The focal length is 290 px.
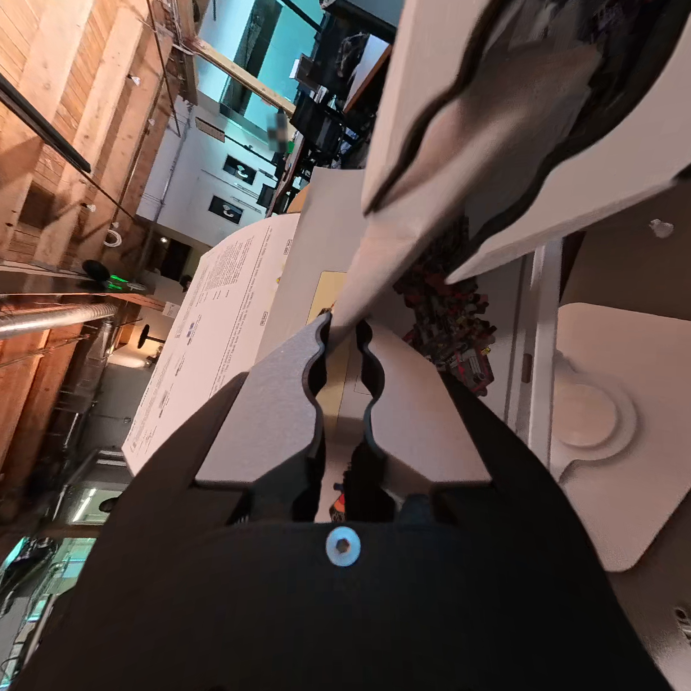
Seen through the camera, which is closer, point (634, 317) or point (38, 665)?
point (38, 665)

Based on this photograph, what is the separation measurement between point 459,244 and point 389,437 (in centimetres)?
16.4

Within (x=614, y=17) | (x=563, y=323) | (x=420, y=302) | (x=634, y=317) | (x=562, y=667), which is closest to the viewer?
(x=562, y=667)

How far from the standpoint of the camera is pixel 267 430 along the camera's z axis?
75 millimetres

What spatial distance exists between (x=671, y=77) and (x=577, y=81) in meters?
0.040

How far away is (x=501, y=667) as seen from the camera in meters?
0.038

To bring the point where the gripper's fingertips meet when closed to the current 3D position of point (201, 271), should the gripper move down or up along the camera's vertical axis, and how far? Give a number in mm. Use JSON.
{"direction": "up", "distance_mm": 86}

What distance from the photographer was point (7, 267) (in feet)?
10.271

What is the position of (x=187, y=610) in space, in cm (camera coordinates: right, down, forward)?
(-2.3, 3.9, 4.2)

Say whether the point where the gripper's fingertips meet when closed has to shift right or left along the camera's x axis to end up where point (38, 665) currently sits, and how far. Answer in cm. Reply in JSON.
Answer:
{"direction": "left", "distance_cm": 4.3}

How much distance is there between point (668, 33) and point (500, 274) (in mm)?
150

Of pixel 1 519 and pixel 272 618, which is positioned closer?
pixel 272 618

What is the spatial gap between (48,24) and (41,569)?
299.85 inches

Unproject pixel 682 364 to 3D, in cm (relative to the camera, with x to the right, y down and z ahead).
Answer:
(28.5, 1.6, 24.5)

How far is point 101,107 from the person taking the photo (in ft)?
13.498

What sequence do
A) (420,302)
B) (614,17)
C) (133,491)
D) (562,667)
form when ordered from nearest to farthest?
(562,667) → (133,491) → (614,17) → (420,302)

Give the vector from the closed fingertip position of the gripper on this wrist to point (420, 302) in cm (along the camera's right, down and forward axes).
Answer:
(5.3, -1.5, 5.4)

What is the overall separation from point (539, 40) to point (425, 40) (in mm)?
44

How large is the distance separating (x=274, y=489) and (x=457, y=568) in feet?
0.128

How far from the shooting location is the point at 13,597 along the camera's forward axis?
14.745 feet

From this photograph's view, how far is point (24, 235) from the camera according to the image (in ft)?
12.237

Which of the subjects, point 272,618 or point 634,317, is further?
point 634,317

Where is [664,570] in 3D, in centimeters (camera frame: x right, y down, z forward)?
(24.4, 17.2, 22.1)

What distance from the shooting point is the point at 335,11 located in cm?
44.1

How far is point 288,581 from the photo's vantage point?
4.5cm

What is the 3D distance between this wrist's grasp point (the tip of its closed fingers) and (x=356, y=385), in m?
0.072

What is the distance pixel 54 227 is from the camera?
13.492 feet
